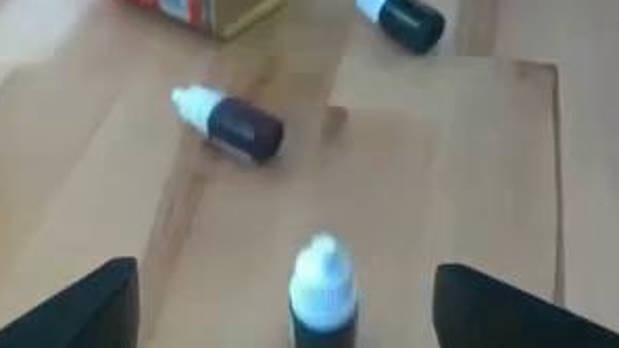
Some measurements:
camera-to-white cap @ [324, 303] distance: 17 cm
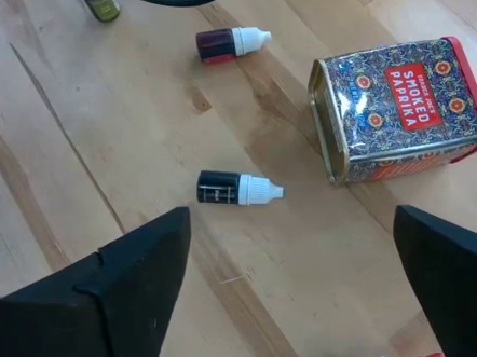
camera-to-small black bottle @ [235, 189] distance: 20 cm
